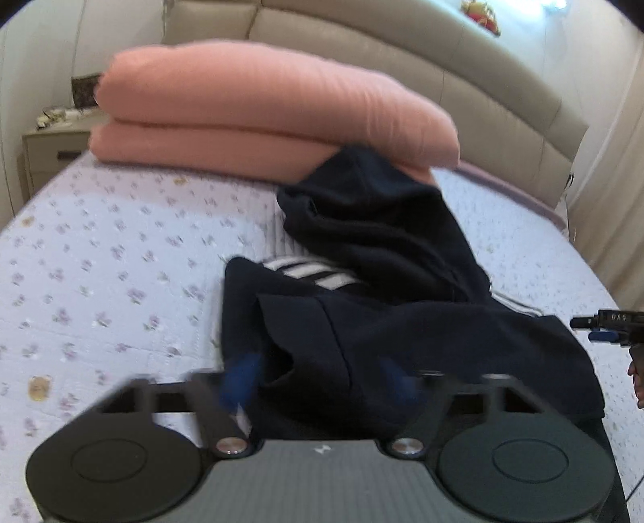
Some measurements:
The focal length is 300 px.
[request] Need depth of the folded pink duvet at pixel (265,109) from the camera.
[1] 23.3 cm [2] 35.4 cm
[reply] 2
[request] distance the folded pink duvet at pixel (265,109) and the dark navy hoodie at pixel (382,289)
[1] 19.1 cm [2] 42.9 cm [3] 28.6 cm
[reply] 3
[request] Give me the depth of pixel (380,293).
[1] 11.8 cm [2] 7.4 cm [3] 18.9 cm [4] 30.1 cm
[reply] 4
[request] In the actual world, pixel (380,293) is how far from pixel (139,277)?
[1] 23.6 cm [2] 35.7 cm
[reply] 1
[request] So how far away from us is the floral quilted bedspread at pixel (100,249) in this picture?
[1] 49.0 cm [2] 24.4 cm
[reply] 2
